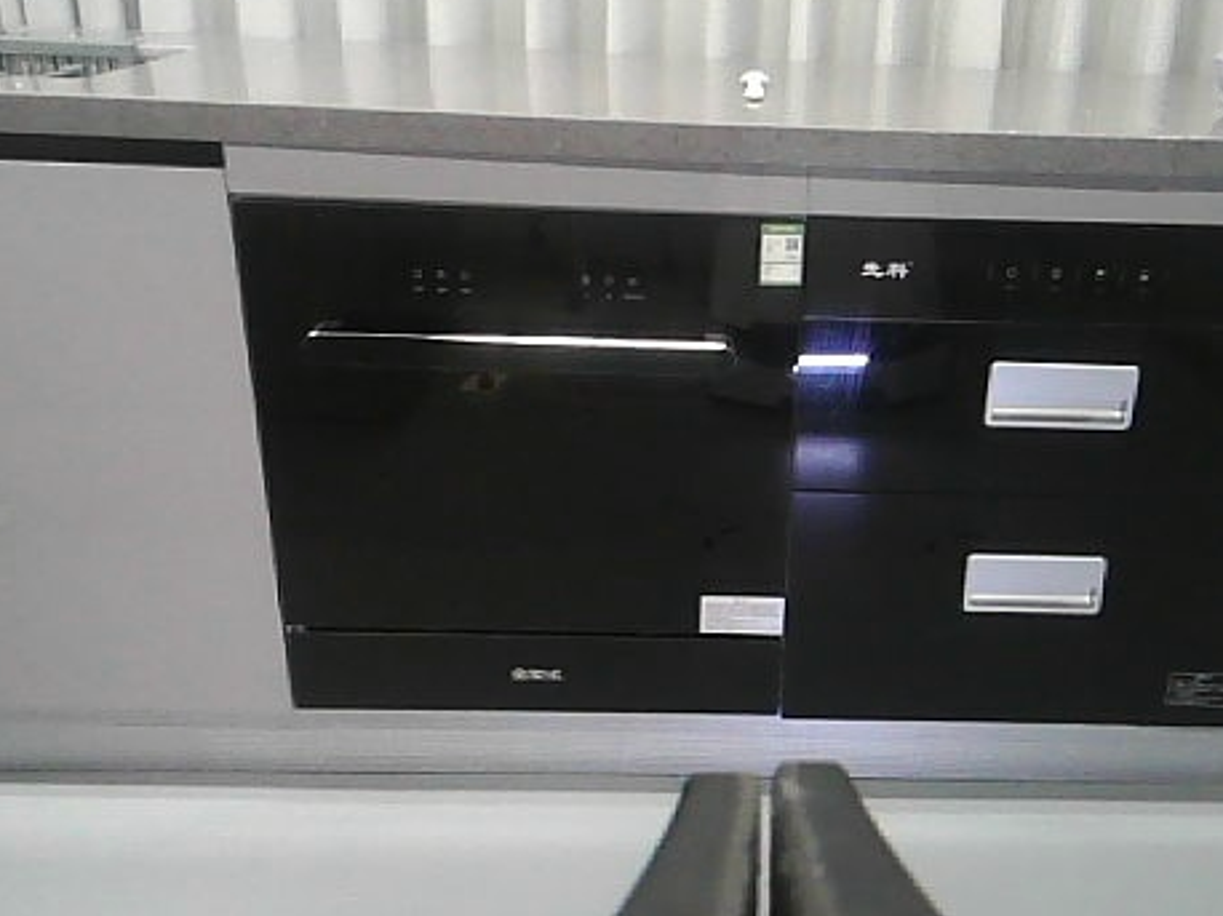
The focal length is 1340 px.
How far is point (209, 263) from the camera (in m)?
1.373
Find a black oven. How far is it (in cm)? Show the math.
Position in the image: (527, 407)
Opposite edges: (264, 453), (788, 460)
Size in the image = sqrt((788 - 264)^2 + (460 - 453)^2) = 524 px
True size ≈ 57.2 cm
Distance from the camera = focal length * true size / size in the image = 1340 * 57.2 / 524 = 146.3 cm
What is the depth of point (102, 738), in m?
1.637
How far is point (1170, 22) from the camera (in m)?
1.904
